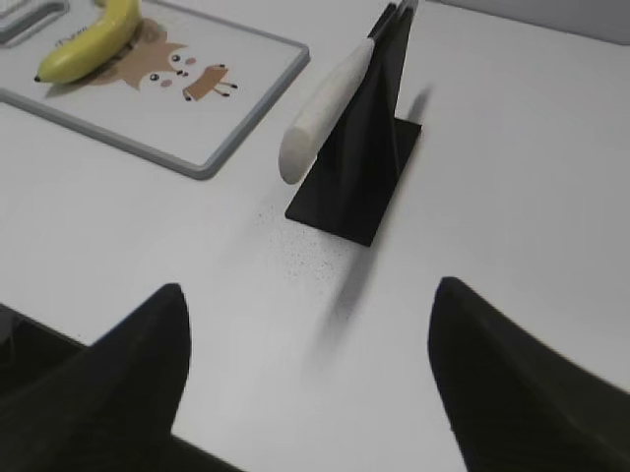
Teleop here — fingers closer to the grey-rimmed cutting board @ x=212, y=162 or the white handle @ x=320, y=108? Return JSON. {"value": "white handle"}
If the end effector travels 36 cm straight along where it's pointed, does it stop short of the black stand @ x=359, y=187? Return JSON. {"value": false}
Which way should the end effector shift to line up with the black stand @ x=359, y=187, left or right? Return JSON. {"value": "right"}
